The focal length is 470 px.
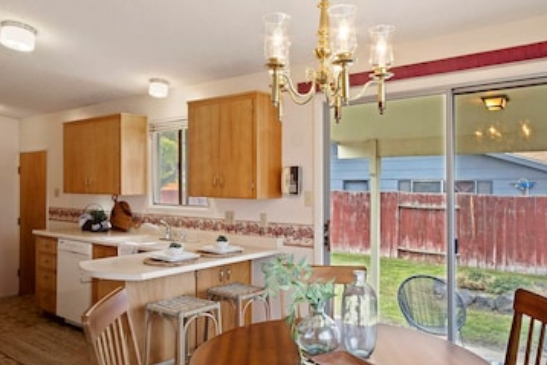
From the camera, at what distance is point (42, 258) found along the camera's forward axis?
4.96 meters

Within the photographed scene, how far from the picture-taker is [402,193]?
3240mm

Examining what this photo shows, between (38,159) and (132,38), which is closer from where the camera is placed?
(132,38)

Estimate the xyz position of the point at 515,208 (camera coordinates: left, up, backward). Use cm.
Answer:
(-145, -15, -276)

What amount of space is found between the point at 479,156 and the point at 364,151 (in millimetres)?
825

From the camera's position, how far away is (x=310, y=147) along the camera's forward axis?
11.7 feet

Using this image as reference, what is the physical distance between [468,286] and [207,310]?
165cm

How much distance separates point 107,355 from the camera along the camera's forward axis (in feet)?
5.30

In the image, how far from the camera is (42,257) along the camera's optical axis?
4954 millimetres

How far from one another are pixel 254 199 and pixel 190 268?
2.89 ft

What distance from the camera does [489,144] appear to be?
2845mm

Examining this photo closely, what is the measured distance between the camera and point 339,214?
140 inches

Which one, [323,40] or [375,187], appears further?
[375,187]

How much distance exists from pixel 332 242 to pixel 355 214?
0.27m

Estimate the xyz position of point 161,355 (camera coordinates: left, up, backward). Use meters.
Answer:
(0.75, -1.16, -3.20)

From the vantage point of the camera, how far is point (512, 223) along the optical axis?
9.12ft

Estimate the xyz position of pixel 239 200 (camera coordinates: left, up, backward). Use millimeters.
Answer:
(295, -155, -4070)

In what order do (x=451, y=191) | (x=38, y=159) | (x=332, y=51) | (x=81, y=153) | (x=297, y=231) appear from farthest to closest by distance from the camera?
1. (x=38, y=159)
2. (x=81, y=153)
3. (x=297, y=231)
4. (x=451, y=191)
5. (x=332, y=51)

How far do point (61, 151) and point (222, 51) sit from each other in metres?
3.41

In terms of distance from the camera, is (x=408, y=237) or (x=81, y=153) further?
(x=81, y=153)

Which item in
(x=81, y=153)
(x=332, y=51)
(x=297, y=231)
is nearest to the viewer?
(x=332, y=51)

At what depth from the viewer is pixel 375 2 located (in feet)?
8.19

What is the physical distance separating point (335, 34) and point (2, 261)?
20.4 feet
